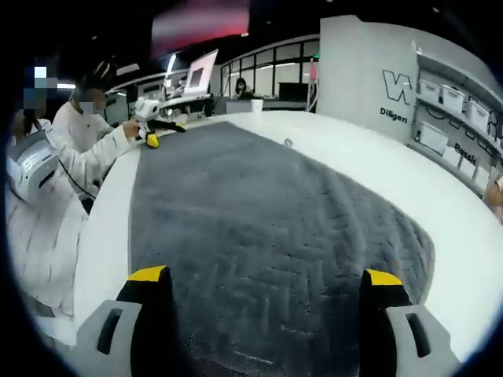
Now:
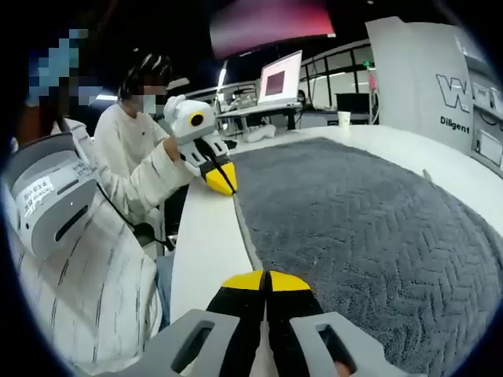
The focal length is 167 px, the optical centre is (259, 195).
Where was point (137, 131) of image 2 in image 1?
[84, 124]
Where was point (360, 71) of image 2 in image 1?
[306, 63]
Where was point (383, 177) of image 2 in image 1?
[230, 145]
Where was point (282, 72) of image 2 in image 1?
[201, 68]
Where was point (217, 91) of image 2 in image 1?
[165, 77]
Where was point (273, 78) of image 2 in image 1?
[196, 72]
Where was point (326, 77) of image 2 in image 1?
[272, 67]
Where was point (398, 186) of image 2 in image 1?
[235, 150]
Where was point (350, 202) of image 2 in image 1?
[186, 160]
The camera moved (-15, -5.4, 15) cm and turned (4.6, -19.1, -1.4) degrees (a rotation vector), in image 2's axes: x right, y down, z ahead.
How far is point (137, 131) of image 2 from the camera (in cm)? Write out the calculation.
In image 1: (84, 124)
Lens distortion: too large to triangulate
Depth by eye ≈ 59.9 cm
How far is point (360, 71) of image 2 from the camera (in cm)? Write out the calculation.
In image 1: (306, 63)
Lens distortion: too large to triangulate
Depth by eye ≈ 238.6 cm
